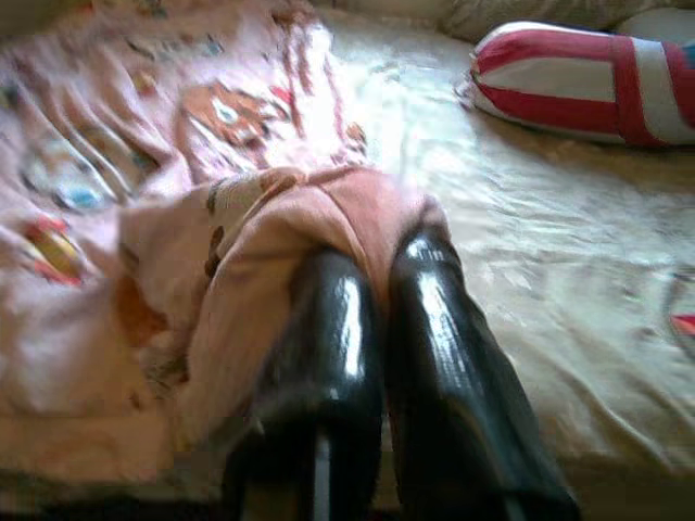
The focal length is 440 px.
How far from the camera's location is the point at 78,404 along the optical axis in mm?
421

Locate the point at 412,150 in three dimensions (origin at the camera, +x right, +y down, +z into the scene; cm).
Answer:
(13.9, -21.3, 84.7)

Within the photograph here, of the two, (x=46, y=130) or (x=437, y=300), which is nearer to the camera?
(x=437, y=300)

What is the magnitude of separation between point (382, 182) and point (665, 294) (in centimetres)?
71.6

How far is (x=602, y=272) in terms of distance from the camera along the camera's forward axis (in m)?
0.65

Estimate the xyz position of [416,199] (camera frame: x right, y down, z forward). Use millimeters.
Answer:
(17, -13, 97)

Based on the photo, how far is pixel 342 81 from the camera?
3.165ft

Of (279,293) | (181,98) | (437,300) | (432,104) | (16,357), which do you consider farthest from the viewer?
(432,104)

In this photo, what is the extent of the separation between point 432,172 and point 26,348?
655 mm

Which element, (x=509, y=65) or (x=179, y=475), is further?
(x=509, y=65)

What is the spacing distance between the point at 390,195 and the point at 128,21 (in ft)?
3.95

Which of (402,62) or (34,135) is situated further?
(402,62)

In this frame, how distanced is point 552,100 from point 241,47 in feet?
2.35

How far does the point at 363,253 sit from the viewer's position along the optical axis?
0.08 meters

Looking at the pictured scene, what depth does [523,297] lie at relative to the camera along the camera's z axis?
59.1 centimetres

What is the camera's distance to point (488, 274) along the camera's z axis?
2.021 feet

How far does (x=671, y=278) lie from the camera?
2.157ft

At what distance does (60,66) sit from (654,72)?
1164 millimetres

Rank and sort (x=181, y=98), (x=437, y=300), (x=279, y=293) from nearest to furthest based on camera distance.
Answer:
(x=437, y=300), (x=279, y=293), (x=181, y=98)

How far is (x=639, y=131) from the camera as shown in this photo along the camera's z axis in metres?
0.91

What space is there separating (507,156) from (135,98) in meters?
0.72

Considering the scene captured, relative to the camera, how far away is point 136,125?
27.73 inches

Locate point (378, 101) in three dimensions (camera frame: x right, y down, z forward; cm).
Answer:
(8.5, -36.0, 98.6)
